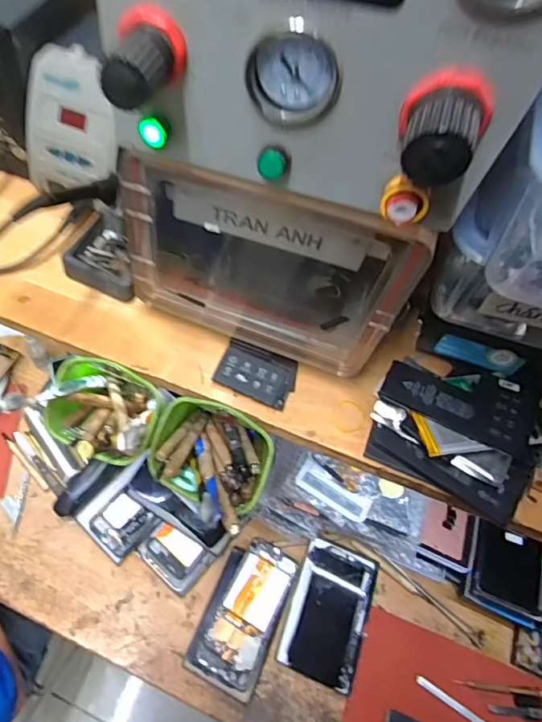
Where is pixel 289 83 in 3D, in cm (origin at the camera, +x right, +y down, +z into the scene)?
(0.5, -13.6, 24.0)

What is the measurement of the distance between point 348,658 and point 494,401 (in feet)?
1.432

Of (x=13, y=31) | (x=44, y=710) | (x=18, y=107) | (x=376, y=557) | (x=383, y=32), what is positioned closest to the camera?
(x=383, y=32)

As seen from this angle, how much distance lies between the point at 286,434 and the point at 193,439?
10.6 centimetres

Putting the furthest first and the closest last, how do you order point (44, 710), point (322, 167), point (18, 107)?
point (44, 710) > point (18, 107) > point (322, 167)

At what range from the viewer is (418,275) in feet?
1.016

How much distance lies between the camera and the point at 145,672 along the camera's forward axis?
23.68 inches

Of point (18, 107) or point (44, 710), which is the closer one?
point (18, 107)

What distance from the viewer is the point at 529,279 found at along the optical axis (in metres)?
0.264

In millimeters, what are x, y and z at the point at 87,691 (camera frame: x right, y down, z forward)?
(-453, 798, 1077)

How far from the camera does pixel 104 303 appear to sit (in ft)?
1.422

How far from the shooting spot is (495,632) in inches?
27.65

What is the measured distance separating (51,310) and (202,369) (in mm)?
157

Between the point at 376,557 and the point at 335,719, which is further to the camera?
the point at 376,557

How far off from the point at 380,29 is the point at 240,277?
33.5 cm

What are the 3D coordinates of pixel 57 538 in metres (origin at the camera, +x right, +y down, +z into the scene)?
(-0.328, 0.269, 0.665)

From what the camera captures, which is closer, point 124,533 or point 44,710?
point 124,533

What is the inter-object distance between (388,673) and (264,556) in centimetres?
20.2

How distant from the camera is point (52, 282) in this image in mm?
436

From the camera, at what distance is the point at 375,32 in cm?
21.1

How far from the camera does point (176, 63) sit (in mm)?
230

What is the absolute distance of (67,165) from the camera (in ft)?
1.490

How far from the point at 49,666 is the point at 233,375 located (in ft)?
3.656
